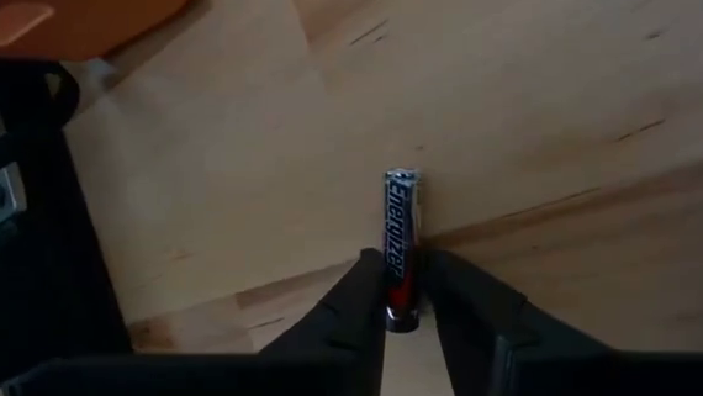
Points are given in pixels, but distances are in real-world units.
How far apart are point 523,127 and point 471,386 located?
2.34 inches

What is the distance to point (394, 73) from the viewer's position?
108mm

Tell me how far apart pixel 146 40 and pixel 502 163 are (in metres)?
0.13

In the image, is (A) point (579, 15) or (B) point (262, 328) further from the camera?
(B) point (262, 328)

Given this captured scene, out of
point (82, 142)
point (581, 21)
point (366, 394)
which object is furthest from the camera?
point (82, 142)

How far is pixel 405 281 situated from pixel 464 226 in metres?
0.02

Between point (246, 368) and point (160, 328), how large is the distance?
0.498ft

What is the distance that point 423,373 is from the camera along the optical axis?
4.50 inches

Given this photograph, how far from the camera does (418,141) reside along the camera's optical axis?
10.7 centimetres

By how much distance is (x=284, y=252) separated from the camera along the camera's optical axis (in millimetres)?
132

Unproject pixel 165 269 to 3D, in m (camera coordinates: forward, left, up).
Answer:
(0.159, 0.073, -0.028)

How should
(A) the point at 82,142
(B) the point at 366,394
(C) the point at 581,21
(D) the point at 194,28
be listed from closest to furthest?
(B) the point at 366,394 < (C) the point at 581,21 < (D) the point at 194,28 < (A) the point at 82,142

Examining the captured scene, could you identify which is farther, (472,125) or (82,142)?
(82,142)

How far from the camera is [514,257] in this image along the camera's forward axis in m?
0.10

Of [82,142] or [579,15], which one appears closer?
[579,15]

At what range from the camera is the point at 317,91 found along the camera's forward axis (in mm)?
119

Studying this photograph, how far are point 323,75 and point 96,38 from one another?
7.8cm

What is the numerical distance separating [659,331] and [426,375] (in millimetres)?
59

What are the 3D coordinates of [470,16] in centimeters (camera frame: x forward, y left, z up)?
(9.7, -2.9, 4.5)

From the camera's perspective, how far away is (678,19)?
0.08 metres

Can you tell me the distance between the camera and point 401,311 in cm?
10.4

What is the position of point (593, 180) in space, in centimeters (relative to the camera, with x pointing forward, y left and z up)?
(8.9, -5.6, 0.4)

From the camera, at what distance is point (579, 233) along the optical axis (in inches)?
3.61
